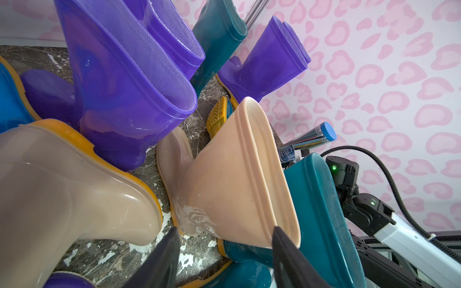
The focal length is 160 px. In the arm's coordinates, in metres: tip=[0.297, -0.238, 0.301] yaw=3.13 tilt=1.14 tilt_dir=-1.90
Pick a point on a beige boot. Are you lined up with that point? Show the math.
Beige boot: at (229, 196)
Spot straight below the gripper: (138, 248)
Error right in the image ≈ 0.054 m
Error up in the image ≈ 0.047 m
Image right, in the arm's axes = (cos(yaw), sin(yaw)) = (cos(3.13), sin(3.13)) = (-1.000, 0.012)
Image up, in the arm's axes = (-sin(yaw), cos(yaw)) = (-0.012, -1.000)
Move = error right * image right + error up * image up = 0.054 * (-1.000, 0.012) + 0.047 * (-0.012, -1.000) = (-0.055, -0.046) m
New position = tip + move = (0.297, -0.238) + (-0.055, -0.046) = (0.242, -0.284) m
Distance to move = sqrt((-0.055)^2 + (-0.046)^2) = 0.072 m
Lined up (within 0.02 m)? 0.072 >= 0.02, so no
